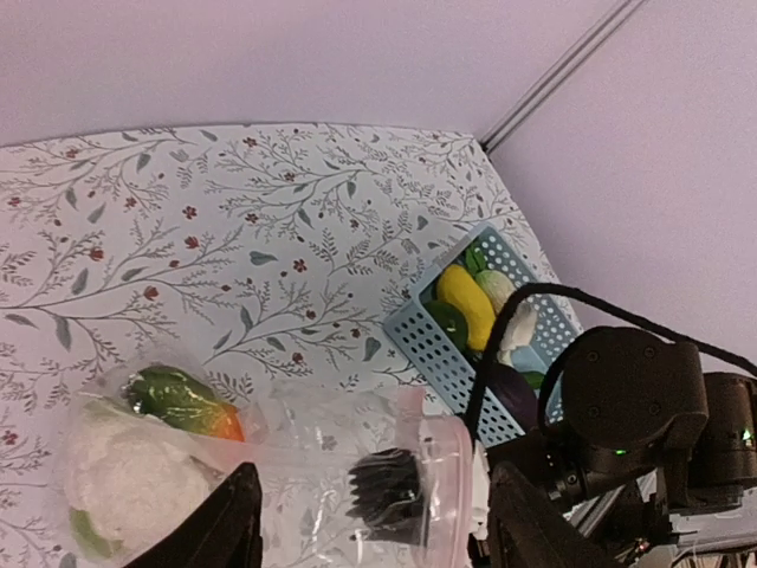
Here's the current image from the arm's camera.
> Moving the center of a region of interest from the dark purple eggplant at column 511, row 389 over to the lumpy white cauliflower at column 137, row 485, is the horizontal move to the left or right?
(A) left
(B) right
A
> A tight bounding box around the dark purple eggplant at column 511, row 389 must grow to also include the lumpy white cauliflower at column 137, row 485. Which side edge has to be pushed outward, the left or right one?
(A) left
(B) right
A
